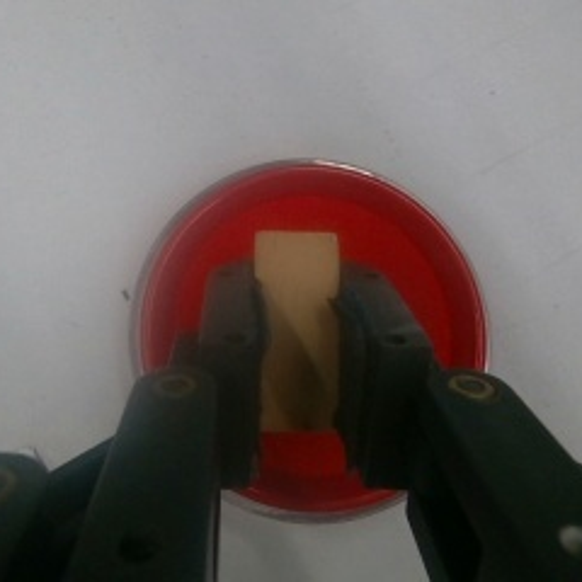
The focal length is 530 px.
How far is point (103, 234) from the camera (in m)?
0.13
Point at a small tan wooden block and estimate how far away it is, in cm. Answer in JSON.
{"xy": [297, 301], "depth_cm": 9.1}
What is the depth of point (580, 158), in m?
0.14
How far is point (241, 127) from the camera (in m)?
0.14
